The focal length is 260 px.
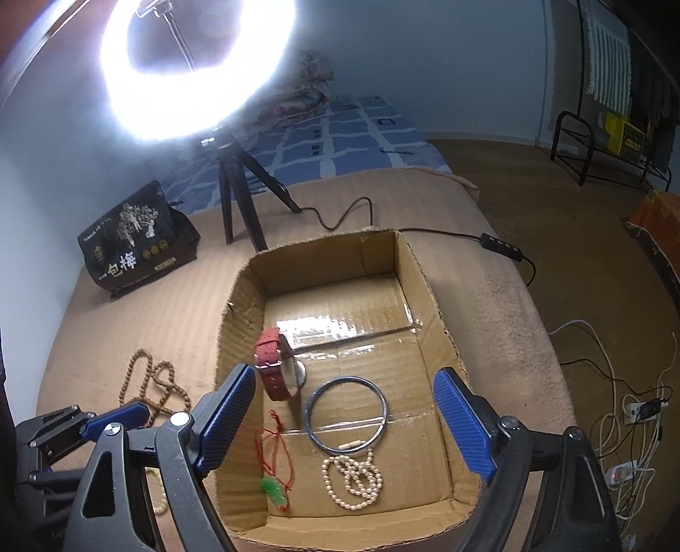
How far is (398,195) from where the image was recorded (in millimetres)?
405

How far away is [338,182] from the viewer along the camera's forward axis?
0.456 m

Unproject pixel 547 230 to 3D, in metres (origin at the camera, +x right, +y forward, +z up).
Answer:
(0.784, 0.750, 0.248)

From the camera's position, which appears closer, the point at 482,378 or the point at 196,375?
the point at 482,378

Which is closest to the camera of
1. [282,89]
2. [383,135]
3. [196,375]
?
[196,375]

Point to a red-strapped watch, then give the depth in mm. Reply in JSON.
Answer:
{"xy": [274, 364], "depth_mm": 189}

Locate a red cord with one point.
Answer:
(276, 433)

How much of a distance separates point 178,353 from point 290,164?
1.688ft

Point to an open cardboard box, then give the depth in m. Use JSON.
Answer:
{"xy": [429, 297], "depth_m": 0.202}

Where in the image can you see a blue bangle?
(347, 414)

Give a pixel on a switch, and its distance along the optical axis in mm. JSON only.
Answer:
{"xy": [502, 246], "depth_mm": 304}

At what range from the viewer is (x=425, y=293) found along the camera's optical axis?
21.0 cm

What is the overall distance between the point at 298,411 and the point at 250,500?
9.4 cm

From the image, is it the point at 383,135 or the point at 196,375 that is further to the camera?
the point at 383,135

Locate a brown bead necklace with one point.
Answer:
[148,387]

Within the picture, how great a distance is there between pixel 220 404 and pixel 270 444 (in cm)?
14.7

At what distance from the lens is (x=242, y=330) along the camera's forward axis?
9.44 inches

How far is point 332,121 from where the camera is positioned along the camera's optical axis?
2.644 ft

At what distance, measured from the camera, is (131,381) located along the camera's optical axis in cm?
26.1

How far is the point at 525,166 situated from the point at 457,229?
129.2cm

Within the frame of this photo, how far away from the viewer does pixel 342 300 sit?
280 millimetres

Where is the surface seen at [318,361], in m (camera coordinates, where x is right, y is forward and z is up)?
(-0.022, 0.243, -0.064)

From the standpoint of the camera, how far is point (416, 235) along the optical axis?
0.339m
